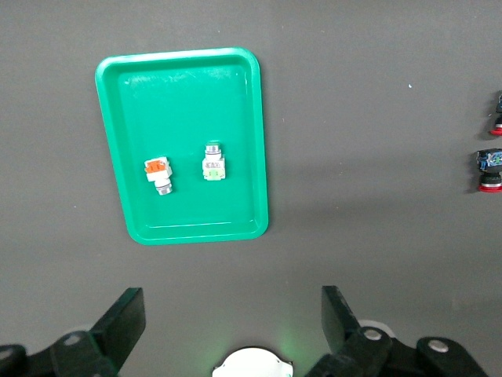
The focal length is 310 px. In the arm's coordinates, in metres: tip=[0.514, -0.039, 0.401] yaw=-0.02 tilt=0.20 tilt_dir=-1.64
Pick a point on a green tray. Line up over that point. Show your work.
Green tray: at (168, 102)
Going straight down, the gripper lands at: (249, 162)
Error right in the picture ~ -0.137 m
Error up in the picture ~ 0.107 m
Picture right, in the arm's axes = (cos(yaw), sin(yaw)) = (cos(-0.02), sin(-0.02)) = (1.000, -0.020)
Picture up, in the arm's axes = (-sin(yaw), cos(yaw)) = (0.020, 1.000)
Move = error right * picture right + error up * picture up = -0.137 * (1.000, -0.020) + 0.107 * (0.020, 1.000) = (-0.135, 0.110) m
New position = tip + move = (0.514, -0.039) + (-0.135, 0.110) = (0.379, 0.071) m
Length of the move = sqrt((-0.135)**2 + 0.110**2) = 0.174 m
Lined up already (within 0.02 m)? 0.174 >= 0.02, so no
